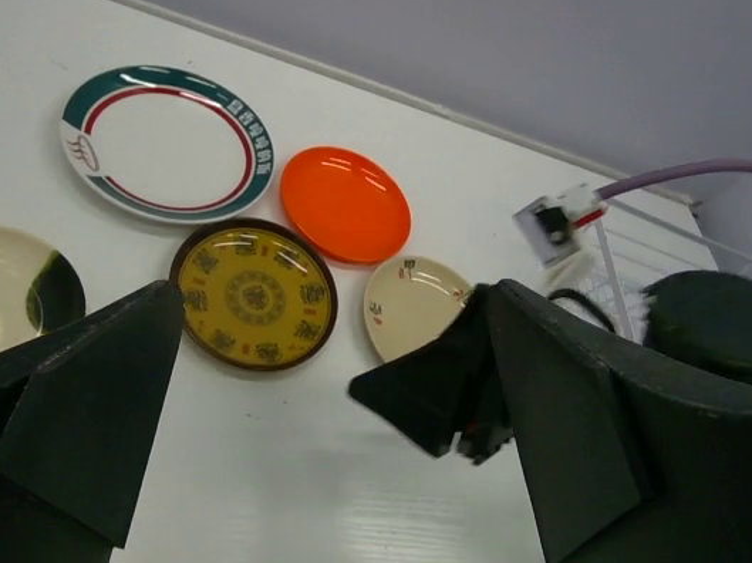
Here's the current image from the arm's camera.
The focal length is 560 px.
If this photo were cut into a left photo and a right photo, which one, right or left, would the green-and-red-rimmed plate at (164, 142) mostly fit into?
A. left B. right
A
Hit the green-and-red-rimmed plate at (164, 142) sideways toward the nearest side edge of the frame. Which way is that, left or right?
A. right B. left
B
